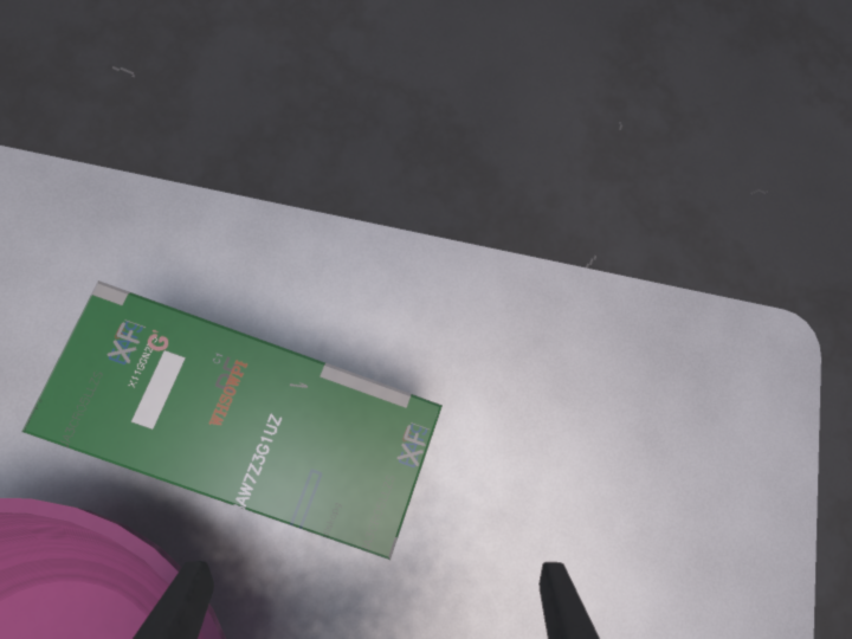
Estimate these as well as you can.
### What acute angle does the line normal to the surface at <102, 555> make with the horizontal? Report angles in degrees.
45°

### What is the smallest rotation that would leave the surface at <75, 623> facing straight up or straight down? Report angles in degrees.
0°

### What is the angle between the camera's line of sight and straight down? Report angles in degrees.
12°

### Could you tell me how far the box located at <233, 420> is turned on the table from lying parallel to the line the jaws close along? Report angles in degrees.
19°

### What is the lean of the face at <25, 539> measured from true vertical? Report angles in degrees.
38°

